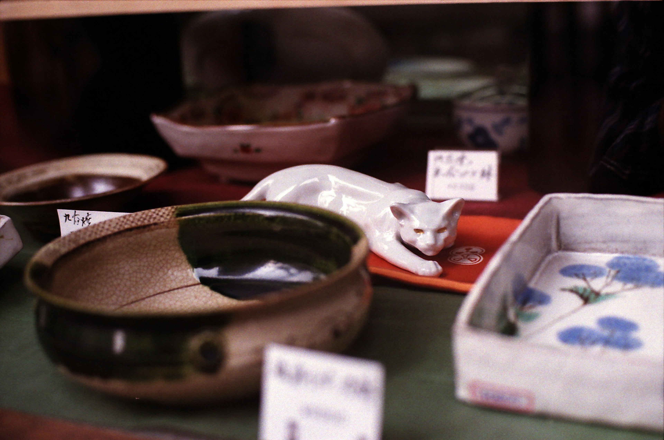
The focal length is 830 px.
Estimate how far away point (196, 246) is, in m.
0.582
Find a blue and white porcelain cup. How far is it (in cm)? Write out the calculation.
Position in the image: (493, 119)
Edge pixels: (454, 118), (527, 120)
Apparent size = √((527 - 454)² + (120 - 118)²) = 73 px
Physical size ≈ 7.4 cm
Distance = focal length × physical size / apparent size = 830 × 7.4 / 73 = 84.1 cm
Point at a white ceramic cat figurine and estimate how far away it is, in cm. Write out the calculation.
Position in the image: (372, 211)
Edge pixels: (270, 175), (453, 240)
Apparent size = √((453 - 270)² + (240 - 175)²) = 194 px
Physical size ≈ 14.8 cm
Distance = focal length × physical size / apparent size = 830 × 14.8 / 194 = 63.3 cm
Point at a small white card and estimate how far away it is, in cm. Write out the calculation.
Position in the image: (462, 175)
Edge pixels: (426, 173), (497, 176)
Apparent size = √((497 - 426)² + (176 - 173)²) = 71 px
Physical size ≈ 6.1 cm
Distance = focal length × physical size / apparent size = 830 × 6.1 / 71 = 71.3 cm
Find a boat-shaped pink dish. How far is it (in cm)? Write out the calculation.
Position in the image: (282, 126)
Edge pixels: (165, 138), (406, 110)
Apparent size = √((406 - 165)² + (138 - 110)²) = 243 px
Physical size ≈ 22.8 cm
Distance = focal length × physical size / apparent size = 830 × 22.8 / 243 = 77.9 cm
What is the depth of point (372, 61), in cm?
102.8
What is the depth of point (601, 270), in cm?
57.5
